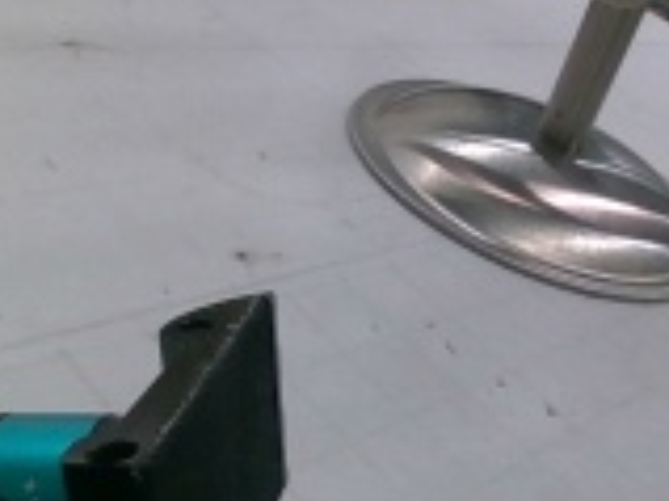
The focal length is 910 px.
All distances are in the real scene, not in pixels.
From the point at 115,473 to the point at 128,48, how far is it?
281mm

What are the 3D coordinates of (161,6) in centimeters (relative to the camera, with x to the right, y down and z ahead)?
(-6.5, -9.4, 37.3)

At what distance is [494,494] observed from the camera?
19.4 cm

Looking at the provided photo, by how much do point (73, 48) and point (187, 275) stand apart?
124 mm

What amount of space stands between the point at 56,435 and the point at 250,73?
0.903 feet

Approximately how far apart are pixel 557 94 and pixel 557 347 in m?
0.12

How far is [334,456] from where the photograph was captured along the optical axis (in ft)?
0.63

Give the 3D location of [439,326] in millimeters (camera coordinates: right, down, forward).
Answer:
(29, 20, 243)

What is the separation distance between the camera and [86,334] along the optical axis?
20.2cm

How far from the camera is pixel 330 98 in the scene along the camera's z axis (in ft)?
1.15

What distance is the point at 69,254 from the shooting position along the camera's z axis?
22.5 cm

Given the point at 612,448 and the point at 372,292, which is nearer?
the point at 612,448

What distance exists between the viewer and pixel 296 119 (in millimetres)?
323

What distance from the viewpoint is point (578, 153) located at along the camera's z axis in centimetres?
35.3

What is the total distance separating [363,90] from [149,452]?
0.30 meters

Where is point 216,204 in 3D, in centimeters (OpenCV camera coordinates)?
(-3.2, -1.2, 26.3)

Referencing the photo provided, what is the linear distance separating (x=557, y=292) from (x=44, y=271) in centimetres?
14.7

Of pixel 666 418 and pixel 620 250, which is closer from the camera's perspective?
pixel 666 418

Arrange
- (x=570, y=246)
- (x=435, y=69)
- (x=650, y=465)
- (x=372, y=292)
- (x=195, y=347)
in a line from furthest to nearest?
(x=435, y=69), (x=570, y=246), (x=372, y=292), (x=650, y=465), (x=195, y=347)

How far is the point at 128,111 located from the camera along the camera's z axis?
293 millimetres

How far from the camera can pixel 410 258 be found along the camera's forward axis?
26.8cm

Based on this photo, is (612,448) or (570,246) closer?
(612,448)

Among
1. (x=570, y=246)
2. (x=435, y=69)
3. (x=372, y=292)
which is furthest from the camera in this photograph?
(x=435, y=69)
